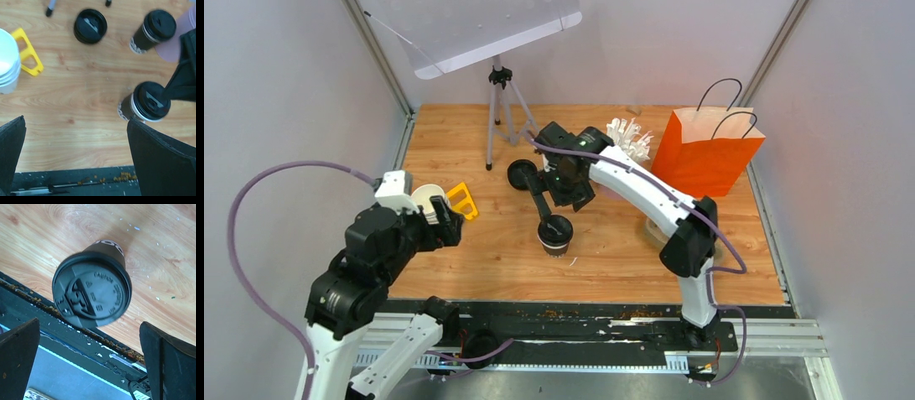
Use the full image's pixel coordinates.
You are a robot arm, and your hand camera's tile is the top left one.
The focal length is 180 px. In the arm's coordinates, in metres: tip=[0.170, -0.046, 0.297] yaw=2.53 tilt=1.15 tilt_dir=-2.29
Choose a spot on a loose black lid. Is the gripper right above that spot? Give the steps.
Loose black lid: pixel (90, 25)
Spot straight below the gripper: (48, 135)
Gap right in the image ≈ 0.099 m
Gap up in the image ≈ 0.301 m
Image right, in the arm's axes = (cos(yaw), sin(yaw)) = (cos(2.53), sin(2.53)) = (-0.819, 0.574)
Image up, in the arm's axes = (-sin(yaw), cos(yaw)) = (-0.574, -0.819)
Move = gap right × image right + gap up × image up = 0.099 × (-0.819, 0.574) + 0.301 × (-0.574, -0.819) = (-0.254, -0.190) m
Target = tip + move = (0.170, -0.046) + (-0.254, -0.190) = (-0.084, -0.236) m
Distance to move = √((-0.254)² + (-0.190)²) = 0.317 m
Lined up (within 0.02 m)? 0.317 ≥ 0.02, so no
